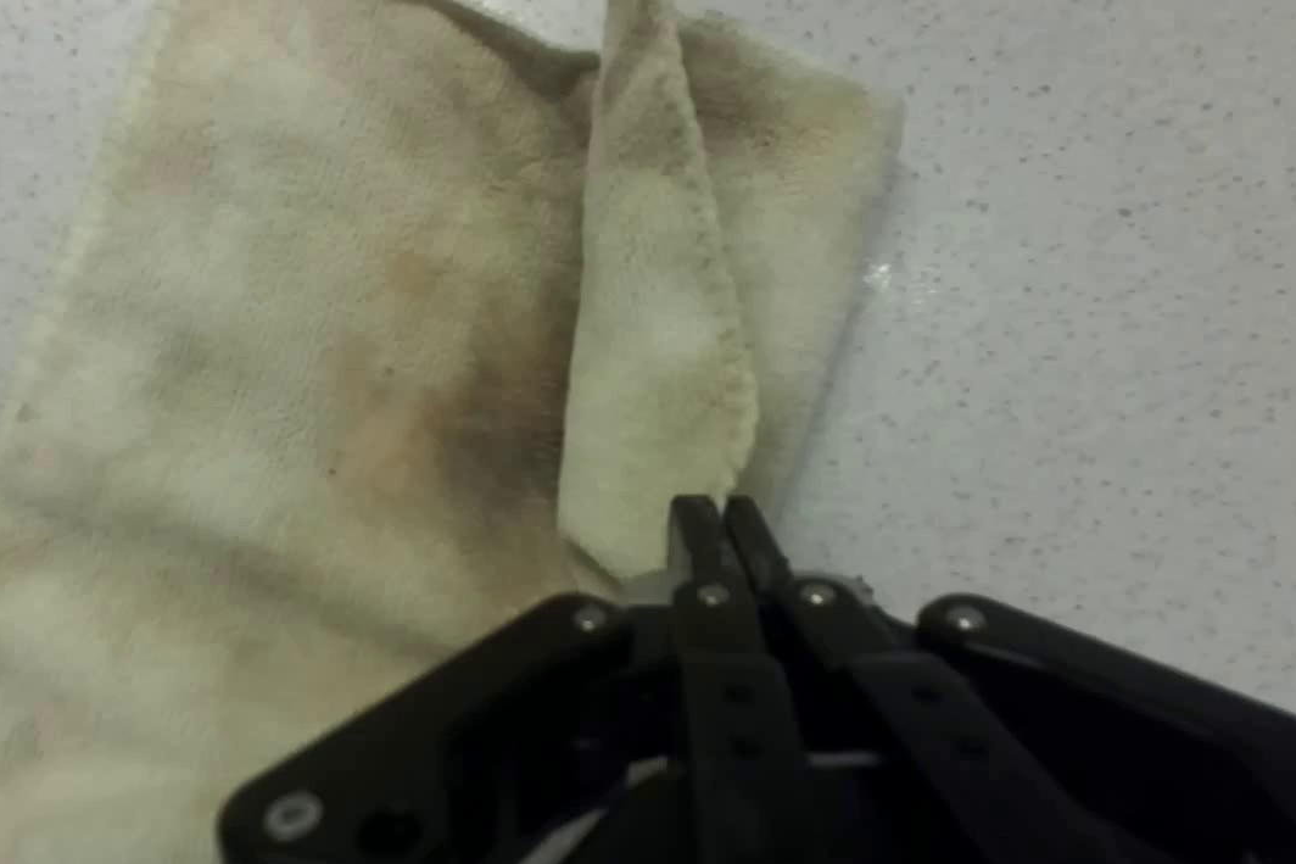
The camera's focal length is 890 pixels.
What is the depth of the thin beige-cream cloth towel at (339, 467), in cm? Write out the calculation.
Physical size ≈ 15.6 cm
Edge pixels: (24, 348), (626, 576)
Size in the image = √((626 − 24)² + (576 − 348)²) = 644 px
Distance from the camera = focal length × physical size / size in the image = 890 × 15.6 / 644 = 21.6 cm
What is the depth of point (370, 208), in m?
0.21
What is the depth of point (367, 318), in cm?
21.5
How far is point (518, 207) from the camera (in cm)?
21.3
